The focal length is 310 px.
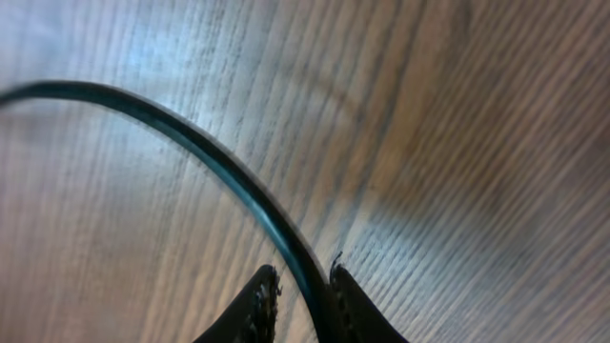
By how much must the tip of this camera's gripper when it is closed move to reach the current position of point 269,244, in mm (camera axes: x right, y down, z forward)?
(-16, -1, 46)

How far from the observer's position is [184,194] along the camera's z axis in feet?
0.47

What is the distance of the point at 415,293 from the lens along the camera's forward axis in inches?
5.18

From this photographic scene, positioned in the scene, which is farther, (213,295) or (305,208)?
(213,295)

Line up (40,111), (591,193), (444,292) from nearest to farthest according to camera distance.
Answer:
(591,193)
(444,292)
(40,111)

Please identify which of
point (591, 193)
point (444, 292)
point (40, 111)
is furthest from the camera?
point (40, 111)

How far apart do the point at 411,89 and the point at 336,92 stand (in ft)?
0.09

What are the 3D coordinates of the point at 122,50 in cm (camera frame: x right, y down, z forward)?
(-7.8, -5.2, 13.1)

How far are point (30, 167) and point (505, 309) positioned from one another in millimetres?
236

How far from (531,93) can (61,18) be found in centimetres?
19.0

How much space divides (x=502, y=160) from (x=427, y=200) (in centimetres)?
3.0

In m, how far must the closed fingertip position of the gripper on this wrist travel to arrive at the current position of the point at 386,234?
0.05

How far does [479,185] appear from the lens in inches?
4.51

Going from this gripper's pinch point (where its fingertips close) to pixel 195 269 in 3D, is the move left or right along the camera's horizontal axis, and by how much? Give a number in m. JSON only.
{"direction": "left", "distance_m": 0.054}

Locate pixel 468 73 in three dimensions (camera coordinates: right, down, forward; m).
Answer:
(0.056, -0.034, 0.106)

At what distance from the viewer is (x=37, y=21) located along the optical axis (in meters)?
0.14

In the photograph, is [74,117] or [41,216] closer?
[74,117]

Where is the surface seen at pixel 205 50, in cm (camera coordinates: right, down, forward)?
(-4.0, -4.9, 12.3)

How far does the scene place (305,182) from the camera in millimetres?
129

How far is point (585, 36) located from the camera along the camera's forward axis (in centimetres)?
9.6

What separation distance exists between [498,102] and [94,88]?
165 mm

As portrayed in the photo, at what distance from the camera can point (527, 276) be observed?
0.394ft

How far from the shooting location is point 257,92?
0.405 ft

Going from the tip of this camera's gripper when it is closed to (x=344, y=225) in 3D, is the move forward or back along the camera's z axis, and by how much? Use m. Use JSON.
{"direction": "forward", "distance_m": 0.035}

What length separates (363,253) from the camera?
0.13 meters

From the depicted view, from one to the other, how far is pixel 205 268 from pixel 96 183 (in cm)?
6.9

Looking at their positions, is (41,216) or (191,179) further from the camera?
(41,216)
